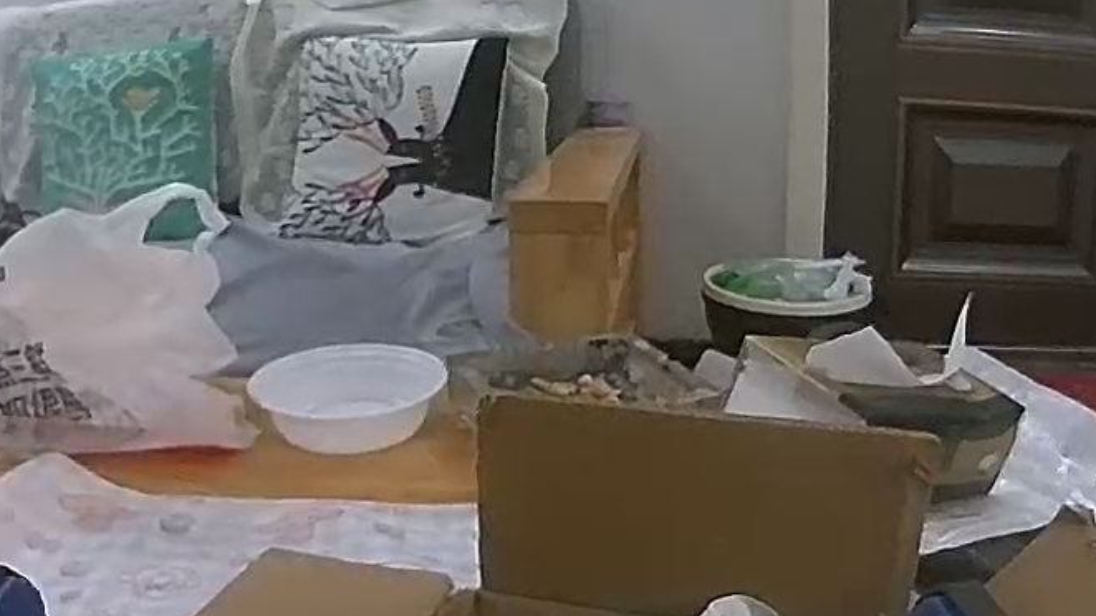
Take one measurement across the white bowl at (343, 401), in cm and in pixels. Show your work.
Actual size ~ 12.9 cm
Edge pixels: (254, 399), (434, 399)
Apparent size = 434 - 254 = 180 px
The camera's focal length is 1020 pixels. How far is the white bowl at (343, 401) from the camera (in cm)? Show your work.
Distance = focal length * actual size / apparent size = 1020 * 12.9 / 180 = 73.1 cm
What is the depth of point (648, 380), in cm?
72.9
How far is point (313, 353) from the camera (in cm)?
78.6
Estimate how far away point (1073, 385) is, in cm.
191.1
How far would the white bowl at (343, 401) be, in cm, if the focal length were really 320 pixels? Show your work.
Distance = focal length * actual size / apparent size = 320 * 12.9 / 180 = 22.9 cm
